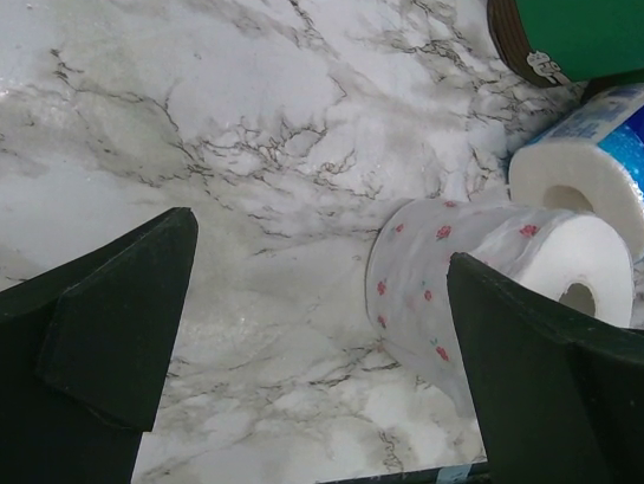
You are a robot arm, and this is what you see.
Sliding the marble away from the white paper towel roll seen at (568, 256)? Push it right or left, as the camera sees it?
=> left
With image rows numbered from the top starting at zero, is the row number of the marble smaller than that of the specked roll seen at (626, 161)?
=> yes
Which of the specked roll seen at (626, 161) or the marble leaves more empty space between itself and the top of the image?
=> the specked roll
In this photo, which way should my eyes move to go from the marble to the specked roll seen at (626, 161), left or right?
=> right
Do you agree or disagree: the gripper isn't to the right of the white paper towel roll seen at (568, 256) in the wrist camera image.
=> agree
